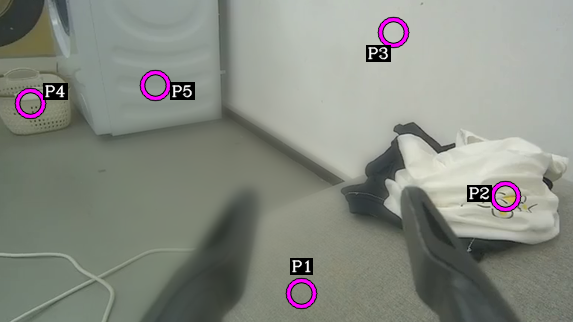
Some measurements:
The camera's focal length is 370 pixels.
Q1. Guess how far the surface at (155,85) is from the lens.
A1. 145 centimetres.

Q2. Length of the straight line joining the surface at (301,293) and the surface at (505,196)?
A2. 21 centimetres.

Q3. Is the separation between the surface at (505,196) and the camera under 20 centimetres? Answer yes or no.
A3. No.

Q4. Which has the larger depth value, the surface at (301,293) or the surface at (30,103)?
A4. The surface at (30,103).

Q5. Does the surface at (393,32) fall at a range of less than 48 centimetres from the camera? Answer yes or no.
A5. No.

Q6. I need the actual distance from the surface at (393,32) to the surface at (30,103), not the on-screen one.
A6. 131 centimetres.

